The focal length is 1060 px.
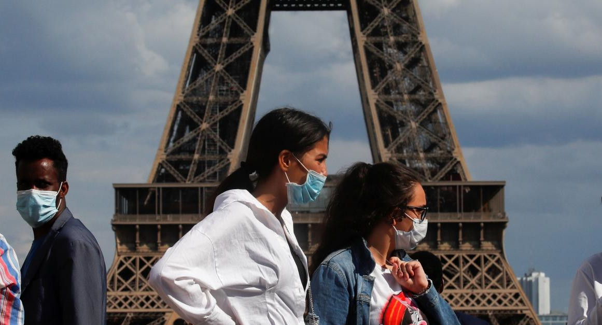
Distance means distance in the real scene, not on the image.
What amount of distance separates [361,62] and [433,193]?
640 centimetres

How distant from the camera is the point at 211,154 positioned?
4178 cm

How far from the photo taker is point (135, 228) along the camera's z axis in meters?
39.2

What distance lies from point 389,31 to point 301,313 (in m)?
38.2

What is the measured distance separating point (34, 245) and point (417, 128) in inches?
1418

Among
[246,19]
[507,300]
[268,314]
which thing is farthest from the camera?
[246,19]

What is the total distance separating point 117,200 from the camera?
39750 mm

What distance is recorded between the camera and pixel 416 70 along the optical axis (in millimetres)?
43344

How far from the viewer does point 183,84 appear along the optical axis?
4156 cm

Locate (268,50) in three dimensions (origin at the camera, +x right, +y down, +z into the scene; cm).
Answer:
(-144, -500, 4716)

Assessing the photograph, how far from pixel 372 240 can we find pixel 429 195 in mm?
33841

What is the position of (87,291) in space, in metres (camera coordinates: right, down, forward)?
(-1.14, 0.69, 5.63)

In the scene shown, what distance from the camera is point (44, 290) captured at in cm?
567

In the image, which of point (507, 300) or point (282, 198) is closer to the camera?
point (282, 198)

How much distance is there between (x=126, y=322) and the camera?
121 feet

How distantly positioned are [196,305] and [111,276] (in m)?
33.7

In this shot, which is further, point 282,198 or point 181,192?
point 181,192

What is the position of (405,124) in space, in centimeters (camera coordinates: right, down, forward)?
(418, -154, 4231)

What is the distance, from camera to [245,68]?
43750 millimetres

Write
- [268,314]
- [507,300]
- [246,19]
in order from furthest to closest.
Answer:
[246,19] > [507,300] > [268,314]

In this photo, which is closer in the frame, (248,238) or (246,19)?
(248,238)

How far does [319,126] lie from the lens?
5.79 metres

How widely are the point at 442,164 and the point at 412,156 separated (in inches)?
55.4
